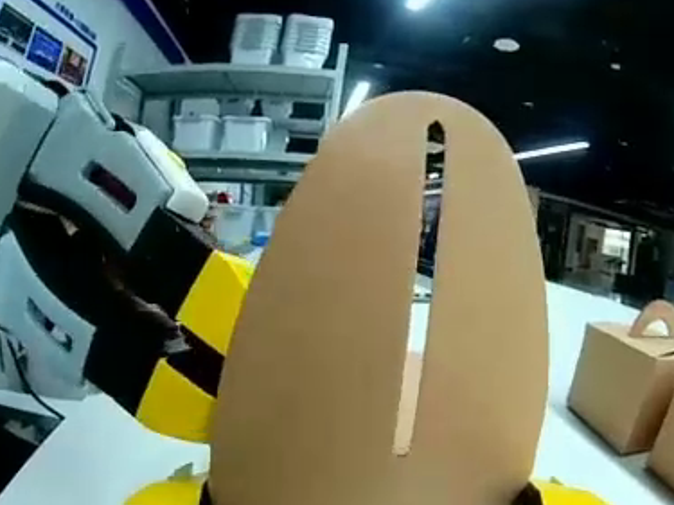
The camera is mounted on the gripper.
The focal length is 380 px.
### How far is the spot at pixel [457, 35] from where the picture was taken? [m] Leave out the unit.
2.82

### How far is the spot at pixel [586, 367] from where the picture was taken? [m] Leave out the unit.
0.26

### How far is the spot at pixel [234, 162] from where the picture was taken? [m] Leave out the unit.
2.38

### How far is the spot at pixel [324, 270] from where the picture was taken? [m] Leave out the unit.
0.08

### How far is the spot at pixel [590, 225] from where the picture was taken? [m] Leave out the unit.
4.51

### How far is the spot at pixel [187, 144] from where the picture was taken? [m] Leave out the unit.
2.30

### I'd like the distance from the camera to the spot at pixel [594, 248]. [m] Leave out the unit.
4.44

